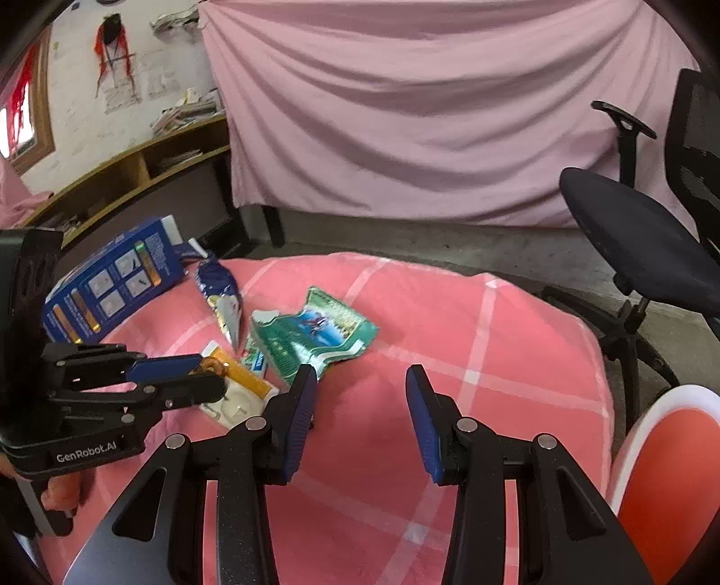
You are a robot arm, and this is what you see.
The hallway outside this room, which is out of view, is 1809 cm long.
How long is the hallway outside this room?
The hallway is 1809 cm long.
So how far is the spot at pixel 359,78 from the spot at pixel 469,209?
About 54.9 cm.
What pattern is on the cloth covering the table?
The reddish-pink cloth has pale stripes that cross each other.
Work out whether the spot seen at 315,333 or the spot at pixel 222,245 is the more distant one.
The spot at pixel 222,245.
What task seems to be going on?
Picking up packets from a table
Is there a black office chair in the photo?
Yes, on the right.
